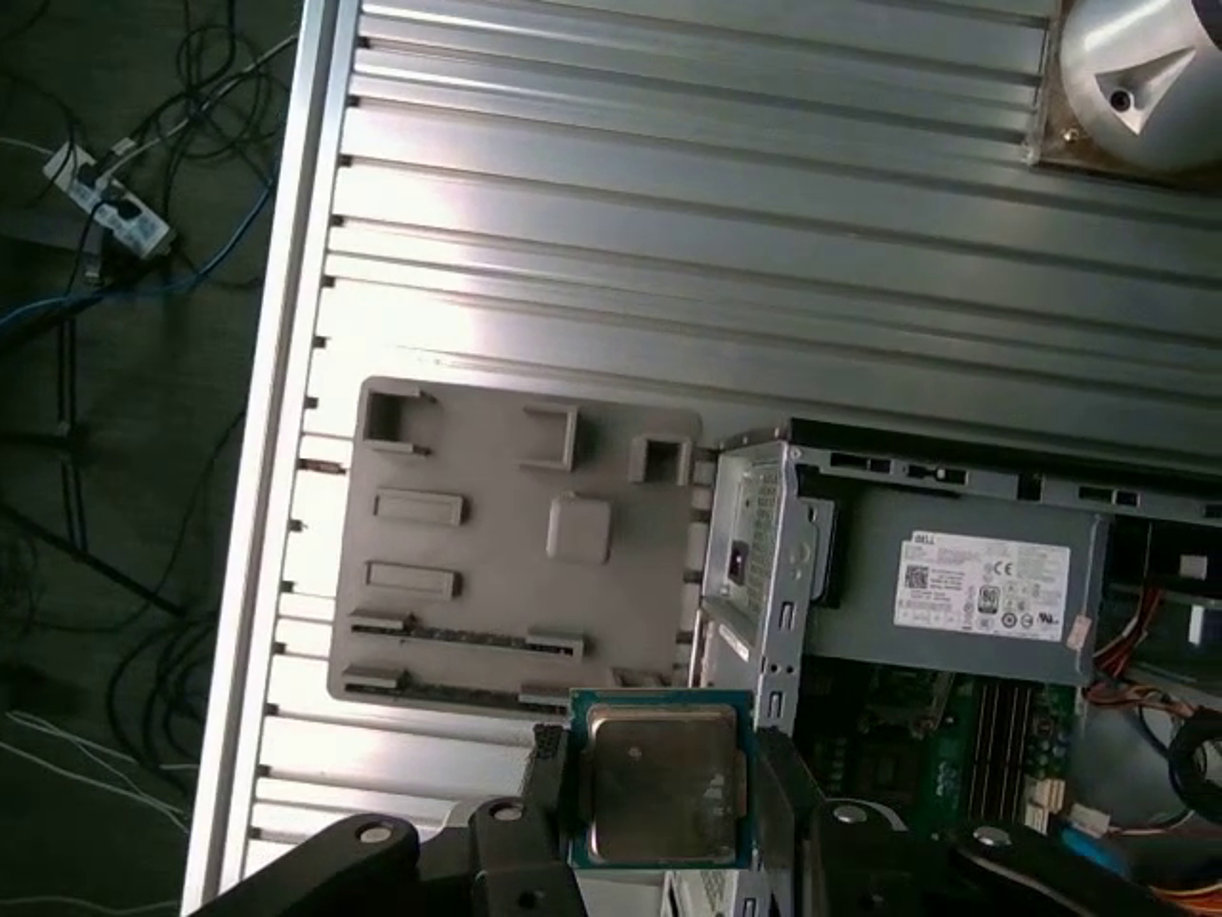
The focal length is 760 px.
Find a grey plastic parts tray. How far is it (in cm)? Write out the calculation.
Pixel: (524, 543)
Opposite edges: (345, 536), (698, 574)
Size in the image = sqrt((698 - 345)^2 + (574 - 536)^2) = 355 px
Physical size ≈ 22.7 cm
Depth = focal length * physical size / size in the image = 760 * 22.7 / 355 = 48.6 cm
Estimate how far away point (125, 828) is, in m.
1.313
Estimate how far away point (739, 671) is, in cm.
35.3
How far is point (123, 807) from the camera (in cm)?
131.2
